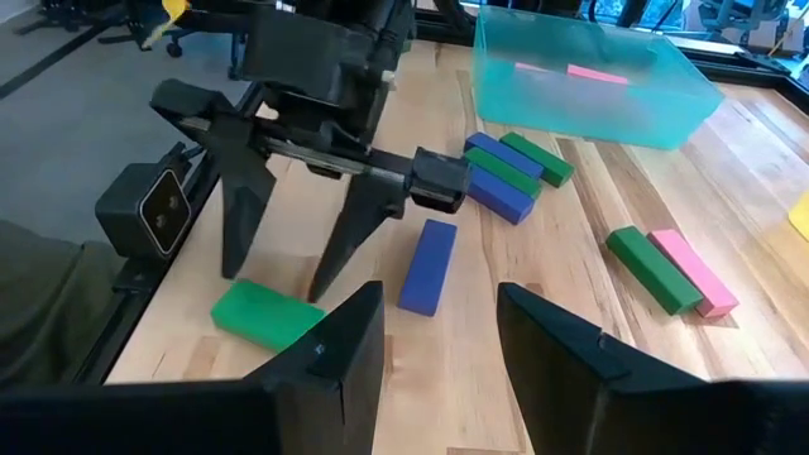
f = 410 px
If a vertical line is drawn on the image halfway between the green block near 652,269 and the blue block near 420,296, is the green block near 652,269 to its right or left? Format: JSON

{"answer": "right"}

If the picture were rotated 90 degrees to the left, would the green block near 652,269 sit below or above the blue-purple block near 503,200? Format: JSON

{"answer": "above"}

With a left-right mirroring error, which side of the gripper would the blue-purple block near 503,200 show up on in the camera image, left or right? Format: JSON

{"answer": "left"}

